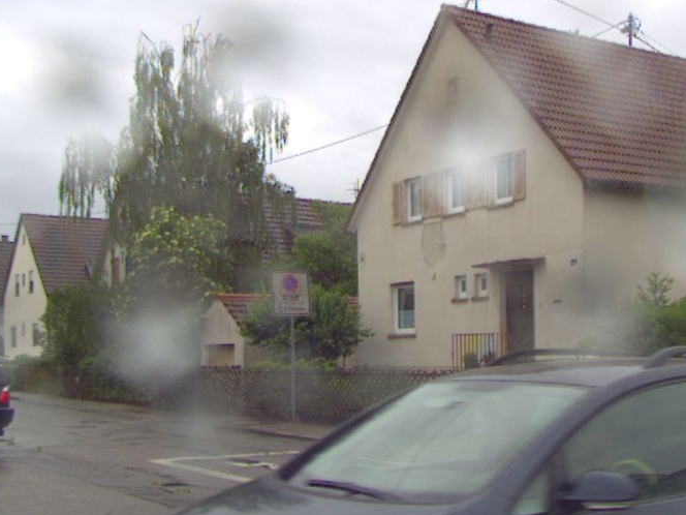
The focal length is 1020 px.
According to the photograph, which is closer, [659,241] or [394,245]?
[659,241]

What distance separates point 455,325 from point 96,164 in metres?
15.2

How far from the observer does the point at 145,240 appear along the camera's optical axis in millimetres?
31805

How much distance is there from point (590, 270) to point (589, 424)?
1731 centimetres

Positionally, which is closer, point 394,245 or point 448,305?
point 448,305

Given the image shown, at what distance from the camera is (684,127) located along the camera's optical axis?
26.4 metres

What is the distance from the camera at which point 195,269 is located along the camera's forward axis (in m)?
32.5

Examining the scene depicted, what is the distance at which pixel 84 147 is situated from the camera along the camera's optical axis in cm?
3561

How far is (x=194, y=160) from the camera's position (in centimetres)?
3388

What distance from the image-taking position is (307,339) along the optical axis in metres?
26.8

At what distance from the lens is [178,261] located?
103ft

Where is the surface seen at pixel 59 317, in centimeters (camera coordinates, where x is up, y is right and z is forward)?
(-232, -1145, 4039)

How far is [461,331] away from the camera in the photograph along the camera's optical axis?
2519 cm

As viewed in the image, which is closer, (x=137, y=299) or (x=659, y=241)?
(x=659, y=241)

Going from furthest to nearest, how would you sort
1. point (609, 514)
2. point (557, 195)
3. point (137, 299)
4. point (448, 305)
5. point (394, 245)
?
point (137, 299), point (394, 245), point (448, 305), point (557, 195), point (609, 514)

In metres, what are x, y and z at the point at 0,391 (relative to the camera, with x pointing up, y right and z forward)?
(-1.96, -5.27, 15.29)

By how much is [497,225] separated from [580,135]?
9.00ft

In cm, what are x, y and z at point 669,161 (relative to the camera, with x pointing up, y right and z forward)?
(211, 760, 2435)

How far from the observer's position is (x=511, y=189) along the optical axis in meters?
24.0

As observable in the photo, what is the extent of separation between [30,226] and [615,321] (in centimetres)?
4616

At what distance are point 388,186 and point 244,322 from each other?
17.3 ft

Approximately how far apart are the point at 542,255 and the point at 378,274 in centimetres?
631

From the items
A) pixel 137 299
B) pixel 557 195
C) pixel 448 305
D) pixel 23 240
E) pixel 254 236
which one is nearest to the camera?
pixel 557 195
